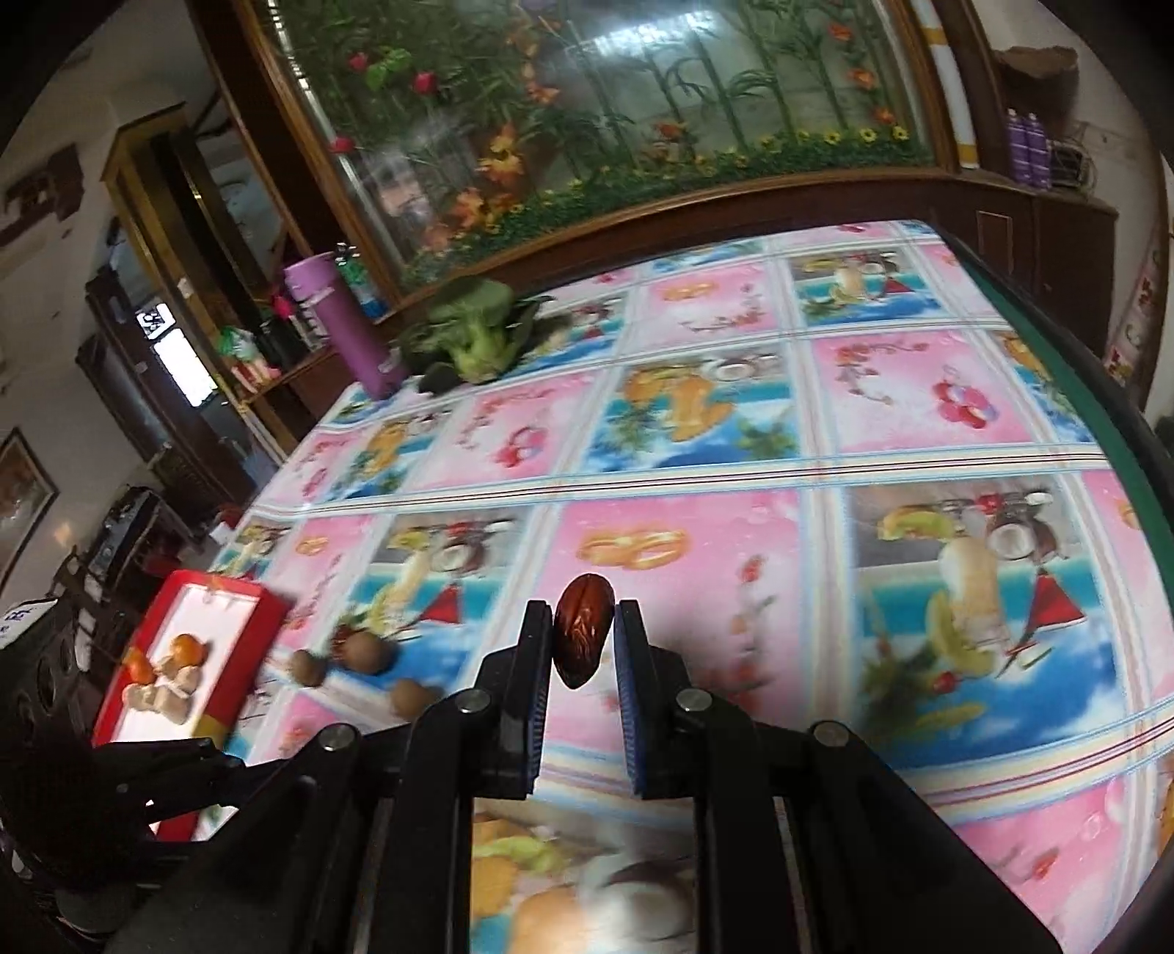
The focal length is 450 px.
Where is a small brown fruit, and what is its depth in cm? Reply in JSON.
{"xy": [585, 610], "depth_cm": 11.7}
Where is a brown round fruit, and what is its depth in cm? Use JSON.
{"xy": [368, 654], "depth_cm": 19.8}
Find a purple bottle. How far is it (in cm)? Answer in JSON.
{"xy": [315, 279], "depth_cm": 42.7}
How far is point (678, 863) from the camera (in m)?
0.104
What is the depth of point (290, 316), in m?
1.455
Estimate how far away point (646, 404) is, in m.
0.286
